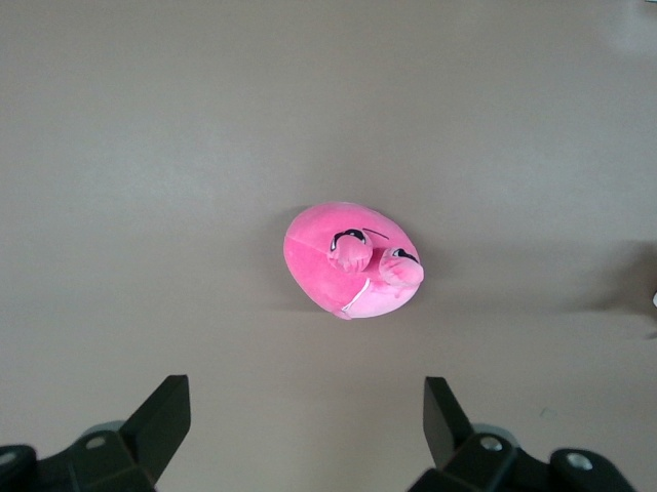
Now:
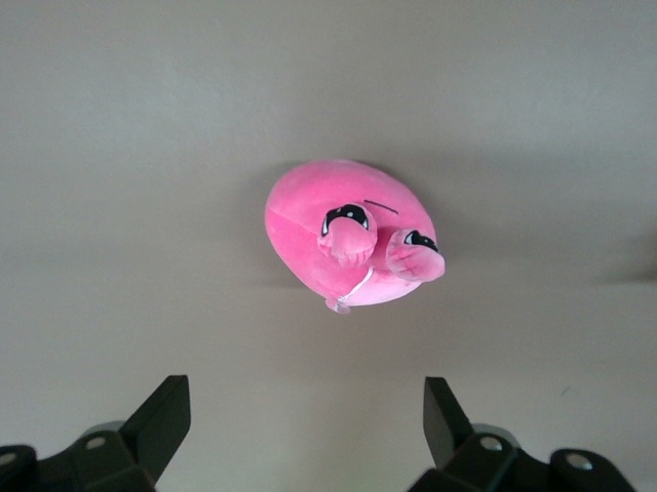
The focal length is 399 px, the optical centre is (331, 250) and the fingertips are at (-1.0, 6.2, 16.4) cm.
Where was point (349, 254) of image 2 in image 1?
[352, 260]
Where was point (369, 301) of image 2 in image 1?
[367, 312]
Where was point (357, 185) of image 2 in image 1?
[358, 217]
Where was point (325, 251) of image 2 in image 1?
[333, 263]
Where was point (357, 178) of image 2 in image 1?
[358, 213]
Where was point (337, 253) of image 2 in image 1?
[342, 260]
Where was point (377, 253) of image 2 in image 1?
[372, 266]
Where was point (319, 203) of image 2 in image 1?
[328, 230]
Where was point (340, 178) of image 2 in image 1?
[344, 213]
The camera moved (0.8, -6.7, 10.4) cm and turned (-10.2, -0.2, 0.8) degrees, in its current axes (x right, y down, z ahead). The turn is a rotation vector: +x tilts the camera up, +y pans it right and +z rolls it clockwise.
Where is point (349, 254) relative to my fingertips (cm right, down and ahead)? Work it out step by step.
In image 1: (352, 260)
Lens distortion: small
With the camera's turn undone = (352, 260) rotated by (10.2, 0.2, -0.8) degrees = (353, 188)
Shift in y = 188 - 254 = -66 px
Pixels from centre = 188 - 250 = -62 px
Depth = (focal length · move down - pixels from centre · move ahead) / shift = (399 · (-6.7) - (-62) · 10.4) / (-66) = (-2673.3 - (-644.8)) / (-66) = -2028.5 / (-66) = 30.7 cm
Right of the camera = (x - centre x) · depth / focal length = (349 - 331) · 30.7 / 399 = 1.4 cm
Down from the camera = (y - centre y) · depth / focal length = (254 - 250) · 30.7 / 399 = 0.3 cm
Offset = (right, down, depth) - fingertips = (1.4, 0.3, 30.7) - (-1.0, 6.2, 16.4) = (2.4, -5.9, 14.3) cm
Would the fingertips close on that exact spot? no
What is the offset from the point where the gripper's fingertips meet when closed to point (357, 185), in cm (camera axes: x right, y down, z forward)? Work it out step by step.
In image 1: (358, 217)
Lens distortion: small
With the camera's turn undone = (358, 217) rotated by (10.2, 0.2, -0.8) degrees = (359, 143)
Shift in y = 143 - 185 = -42 px
Pixels from centre = 143 - 250 = -107 px
Depth = (focal length · move down - pixels from centre · move ahead) / shift = (399 · (-6.7) - (-107) · 10.4) / (-42) = (-2673.3 - (-1112.8)) / (-42) = -1560.5 / (-42) = 37.2 cm
Right of the camera = (x - centre x) · depth / focal length = (357 - 331) · 37.2 / 399 = 2.4 cm
Down from the camera = (y - centre y) · depth / focal length = (185 - 250) · 37.2 / 399 = -6.1 cm
Offset = (right, down, depth) - fingertips = (2.4, -6.1, 37.2) - (-1.0, 6.2, 16.4) = (3.4, -12.3, 20.8) cm
Would the fingertips close on that exact spot? no
